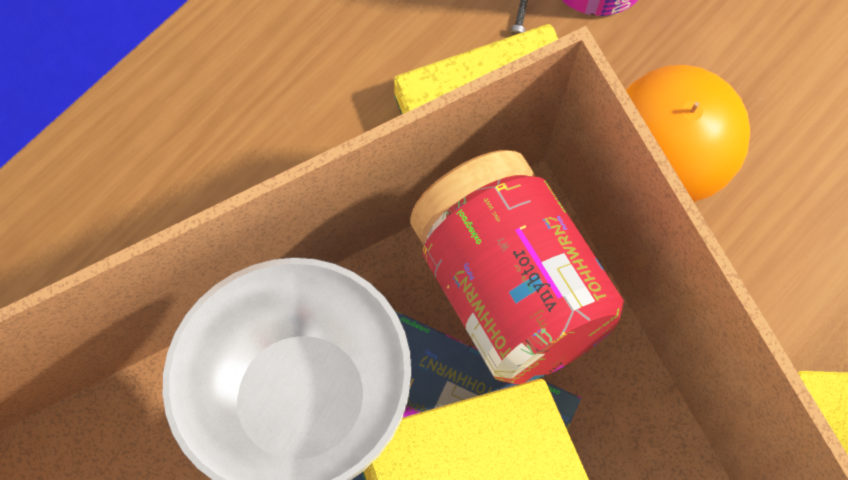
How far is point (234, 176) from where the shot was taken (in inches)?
27.95

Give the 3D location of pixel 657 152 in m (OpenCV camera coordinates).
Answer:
(0.106, -0.040, 0.535)

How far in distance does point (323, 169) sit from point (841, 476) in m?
0.263

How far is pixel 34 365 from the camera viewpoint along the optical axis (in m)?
0.590

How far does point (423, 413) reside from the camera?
558 mm

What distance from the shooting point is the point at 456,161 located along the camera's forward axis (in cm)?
62.7

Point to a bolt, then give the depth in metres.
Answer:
(519,19), 0.731 metres

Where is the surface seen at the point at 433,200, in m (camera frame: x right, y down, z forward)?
(0.005, -0.019, 0.560)

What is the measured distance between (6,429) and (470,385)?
0.269m

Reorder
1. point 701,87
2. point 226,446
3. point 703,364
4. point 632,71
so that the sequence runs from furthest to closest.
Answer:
point 632,71 > point 701,87 > point 703,364 > point 226,446

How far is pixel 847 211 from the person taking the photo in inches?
27.81

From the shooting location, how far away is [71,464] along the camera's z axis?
0.660 m

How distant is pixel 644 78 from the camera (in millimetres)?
668

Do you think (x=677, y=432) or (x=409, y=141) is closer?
(x=409, y=141)

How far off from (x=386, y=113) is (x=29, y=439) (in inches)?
11.06

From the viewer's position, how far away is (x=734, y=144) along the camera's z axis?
65.0 centimetres

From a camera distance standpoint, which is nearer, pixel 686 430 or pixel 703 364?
pixel 703 364

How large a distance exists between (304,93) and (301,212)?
16.6cm
